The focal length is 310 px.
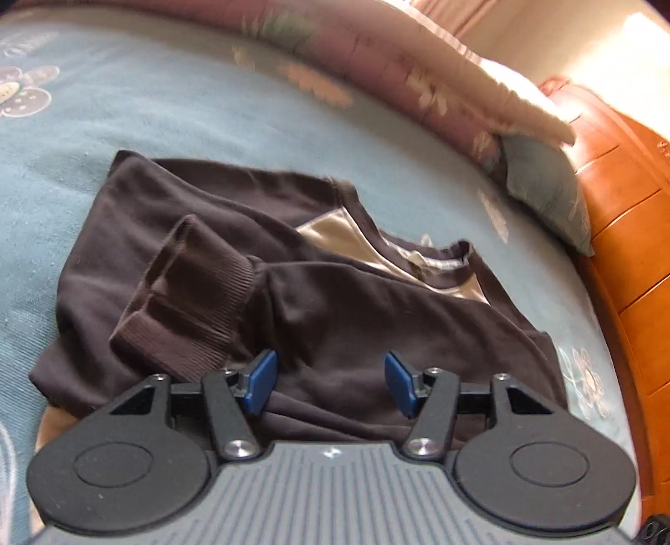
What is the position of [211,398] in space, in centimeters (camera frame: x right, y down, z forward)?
(-3.4, 3.3, 8.0)

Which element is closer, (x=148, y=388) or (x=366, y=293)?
(x=148, y=388)

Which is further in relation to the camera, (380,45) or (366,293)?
(380,45)

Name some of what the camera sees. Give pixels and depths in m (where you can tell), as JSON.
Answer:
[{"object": "grey-green pillow", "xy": [544, 188], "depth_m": 0.625}, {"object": "orange-brown wooden headboard", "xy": [628, 251]}, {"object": "pale blue sheet", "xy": [176, 122], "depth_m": 0.227}]

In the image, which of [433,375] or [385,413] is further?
[385,413]

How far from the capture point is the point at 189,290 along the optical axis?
0.133m

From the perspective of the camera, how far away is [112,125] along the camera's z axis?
0.187 meters

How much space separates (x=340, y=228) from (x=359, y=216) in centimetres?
2.5

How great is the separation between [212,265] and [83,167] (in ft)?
0.451

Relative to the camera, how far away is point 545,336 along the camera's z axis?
0.338 m

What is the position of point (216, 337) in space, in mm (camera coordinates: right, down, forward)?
(-53, 25, 135)

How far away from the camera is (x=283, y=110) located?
33.3 cm

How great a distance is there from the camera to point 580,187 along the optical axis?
2.248 feet

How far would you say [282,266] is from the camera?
18.8 centimetres

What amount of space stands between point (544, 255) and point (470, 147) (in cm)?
31.5

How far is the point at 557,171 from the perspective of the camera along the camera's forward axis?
62.9 cm

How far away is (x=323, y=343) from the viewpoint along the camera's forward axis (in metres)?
0.179

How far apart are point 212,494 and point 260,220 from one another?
7.06 inches
